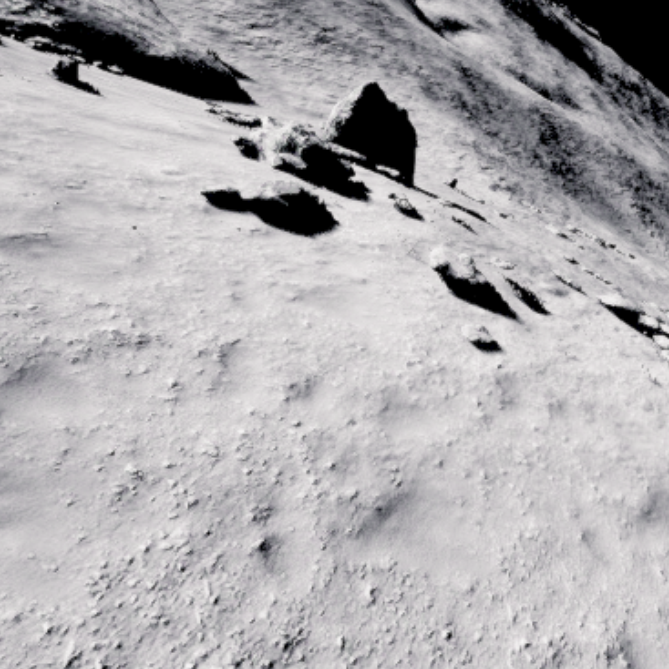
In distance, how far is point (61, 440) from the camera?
603 cm

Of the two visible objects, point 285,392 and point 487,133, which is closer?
point 285,392

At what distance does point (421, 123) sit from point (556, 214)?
13.4m

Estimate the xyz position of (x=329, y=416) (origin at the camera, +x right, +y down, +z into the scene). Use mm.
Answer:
(-31, 1026, 7377)

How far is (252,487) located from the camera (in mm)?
6267

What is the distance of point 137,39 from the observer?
2534 cm

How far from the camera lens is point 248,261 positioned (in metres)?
9.80

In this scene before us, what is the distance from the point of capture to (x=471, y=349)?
9492 mm

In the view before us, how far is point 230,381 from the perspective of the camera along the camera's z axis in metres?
7.39

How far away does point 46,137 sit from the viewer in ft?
36.0

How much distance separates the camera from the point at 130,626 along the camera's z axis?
16.2 feet

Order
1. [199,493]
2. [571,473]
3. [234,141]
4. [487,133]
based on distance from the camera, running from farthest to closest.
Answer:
[487,133], [234,141], [571,473], [199,493]

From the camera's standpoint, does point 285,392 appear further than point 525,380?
No

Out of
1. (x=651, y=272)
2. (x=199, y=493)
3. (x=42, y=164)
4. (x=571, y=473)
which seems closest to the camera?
(x=199, y=493)

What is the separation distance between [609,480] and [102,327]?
7.20 meters

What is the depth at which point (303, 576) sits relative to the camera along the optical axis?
5673 mm

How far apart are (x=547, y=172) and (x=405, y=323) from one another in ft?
215

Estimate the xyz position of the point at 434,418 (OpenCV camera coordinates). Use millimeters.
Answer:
(1406, 1144, 7886)

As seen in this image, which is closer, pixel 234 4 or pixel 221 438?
pixel 221 438

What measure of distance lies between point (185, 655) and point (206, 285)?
207 inches

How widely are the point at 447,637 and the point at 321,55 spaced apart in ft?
176

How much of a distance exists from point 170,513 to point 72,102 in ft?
35.5

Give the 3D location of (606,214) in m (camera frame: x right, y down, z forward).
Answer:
(34.99, -15.49, 71.32)
